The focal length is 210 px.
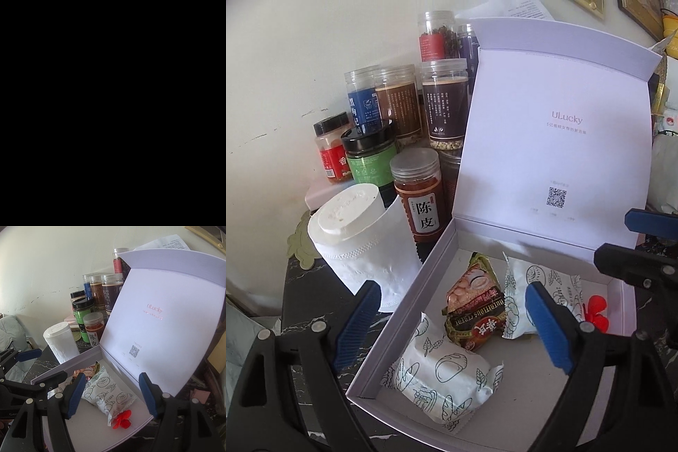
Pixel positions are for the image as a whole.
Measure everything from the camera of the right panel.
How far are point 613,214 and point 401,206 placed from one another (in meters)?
0.217

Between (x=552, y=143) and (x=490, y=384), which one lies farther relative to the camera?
(x=552, y=143)

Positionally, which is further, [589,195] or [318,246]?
[589,195]

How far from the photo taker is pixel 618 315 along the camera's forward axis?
16.4 cm

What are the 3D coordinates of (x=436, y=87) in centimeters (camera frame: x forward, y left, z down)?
(21.1, 1.8, -16.0)

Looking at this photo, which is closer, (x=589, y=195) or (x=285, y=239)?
(x=589, y=195)

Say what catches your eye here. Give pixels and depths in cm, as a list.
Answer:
- bread-print snack packet (446, 379): 13.0 cm
- toilet paper roll (356, 243): 14.7 cm
- brown cereal packet (478, 310): 19.2 cm
- dark marbled tabletop (304, 295): 24.3 cm
- open white box (408, 300): 18.7 cm

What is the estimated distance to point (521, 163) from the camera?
0.212m

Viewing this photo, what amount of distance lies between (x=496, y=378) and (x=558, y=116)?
0.833ft

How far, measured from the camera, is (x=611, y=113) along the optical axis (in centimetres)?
16.2

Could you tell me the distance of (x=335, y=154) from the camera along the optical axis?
28.1 centimetres

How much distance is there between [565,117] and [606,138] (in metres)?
0.052

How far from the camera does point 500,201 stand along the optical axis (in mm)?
227

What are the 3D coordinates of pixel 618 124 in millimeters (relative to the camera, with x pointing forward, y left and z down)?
(162, -184, -111)

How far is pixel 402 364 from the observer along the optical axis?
142 millimetres

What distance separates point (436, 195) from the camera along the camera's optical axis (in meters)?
0.257

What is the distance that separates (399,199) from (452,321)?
0.120m

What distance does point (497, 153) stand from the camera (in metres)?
0.220
